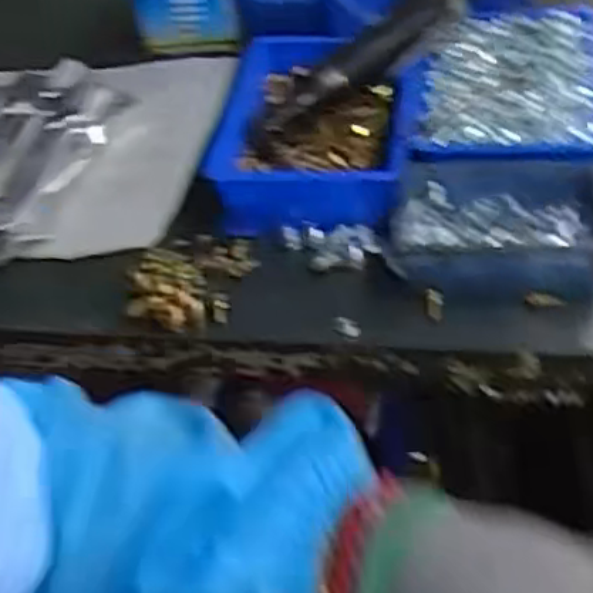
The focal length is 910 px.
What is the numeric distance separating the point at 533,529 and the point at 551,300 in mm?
310

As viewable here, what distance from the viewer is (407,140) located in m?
0.659

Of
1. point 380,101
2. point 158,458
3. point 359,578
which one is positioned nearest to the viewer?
point 359,578

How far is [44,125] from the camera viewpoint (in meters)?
0.808

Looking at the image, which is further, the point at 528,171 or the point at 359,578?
the point at 528,171

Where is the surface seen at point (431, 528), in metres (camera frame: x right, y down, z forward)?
(0.050, 0.085, 0.337)

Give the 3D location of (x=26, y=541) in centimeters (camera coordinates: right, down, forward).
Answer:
(-11.0, 10.0, 38.6)

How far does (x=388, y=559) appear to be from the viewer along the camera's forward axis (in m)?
0.338

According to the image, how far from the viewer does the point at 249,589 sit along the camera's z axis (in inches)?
13.80

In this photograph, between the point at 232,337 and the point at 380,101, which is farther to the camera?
the point at 380,101

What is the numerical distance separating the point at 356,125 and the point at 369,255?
5.96 inches

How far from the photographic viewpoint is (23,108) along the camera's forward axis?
32.94 inches

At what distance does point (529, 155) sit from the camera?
25.65 inches

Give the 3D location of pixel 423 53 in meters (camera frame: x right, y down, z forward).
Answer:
(0.105, -0.203, 0.739)

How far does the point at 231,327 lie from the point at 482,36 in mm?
335

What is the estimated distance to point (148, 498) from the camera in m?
0.372

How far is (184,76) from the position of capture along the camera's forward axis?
89.0 centimetres

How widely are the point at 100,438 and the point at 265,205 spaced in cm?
31.5

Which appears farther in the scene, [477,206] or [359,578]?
[477,206]

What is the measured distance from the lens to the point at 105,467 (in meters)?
0.388

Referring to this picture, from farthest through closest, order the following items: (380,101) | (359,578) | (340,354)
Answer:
(380,101)
(340,354)
(359,578)

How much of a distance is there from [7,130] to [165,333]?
0.950ft

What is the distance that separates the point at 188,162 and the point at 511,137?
301mm
